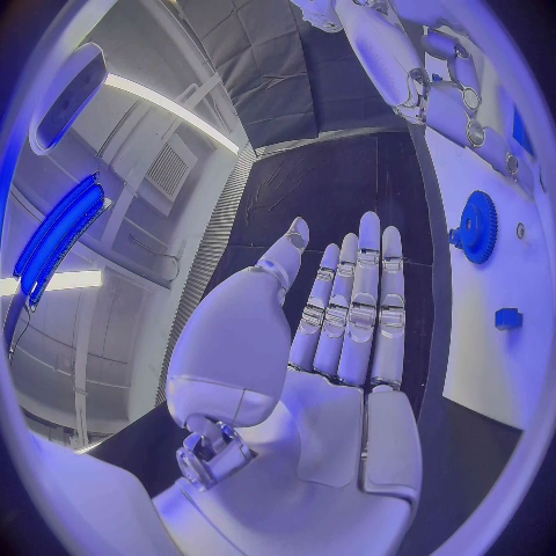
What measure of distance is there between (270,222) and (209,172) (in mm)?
1562

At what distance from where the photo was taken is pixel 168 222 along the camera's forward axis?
64.91 inches

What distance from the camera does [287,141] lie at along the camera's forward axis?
3.979 feet

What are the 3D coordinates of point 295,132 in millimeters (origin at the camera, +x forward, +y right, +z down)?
(1079, 123, -959)

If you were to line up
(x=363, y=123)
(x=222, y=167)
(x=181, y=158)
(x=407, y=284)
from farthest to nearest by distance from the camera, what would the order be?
(x=222, y=167), (x=181, y=158), (x=363, y=123), (x=407, y=284)

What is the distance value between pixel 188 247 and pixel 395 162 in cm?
198.5

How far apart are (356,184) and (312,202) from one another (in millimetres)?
276

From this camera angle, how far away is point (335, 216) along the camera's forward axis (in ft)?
2.632

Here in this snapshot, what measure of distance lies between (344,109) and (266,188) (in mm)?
787

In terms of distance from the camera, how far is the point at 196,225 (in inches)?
67.09

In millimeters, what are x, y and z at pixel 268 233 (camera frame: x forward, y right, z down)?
(1056, -87, -252)

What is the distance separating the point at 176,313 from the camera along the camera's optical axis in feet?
4.916

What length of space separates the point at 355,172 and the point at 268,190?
66.6 centimetres

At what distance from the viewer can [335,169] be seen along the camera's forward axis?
878 mm

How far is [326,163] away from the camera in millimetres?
931

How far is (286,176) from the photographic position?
1104mm

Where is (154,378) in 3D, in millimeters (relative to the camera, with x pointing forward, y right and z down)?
(1320, -1434, 899)

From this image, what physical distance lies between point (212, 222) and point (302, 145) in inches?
43.28

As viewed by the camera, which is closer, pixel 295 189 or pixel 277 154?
pixel 295 189

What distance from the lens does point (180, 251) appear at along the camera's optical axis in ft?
5.429

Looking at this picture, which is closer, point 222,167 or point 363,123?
point 363,123

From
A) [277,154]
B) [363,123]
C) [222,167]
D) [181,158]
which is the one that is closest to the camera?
[363,123]

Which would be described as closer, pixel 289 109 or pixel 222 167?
pixel 289 109
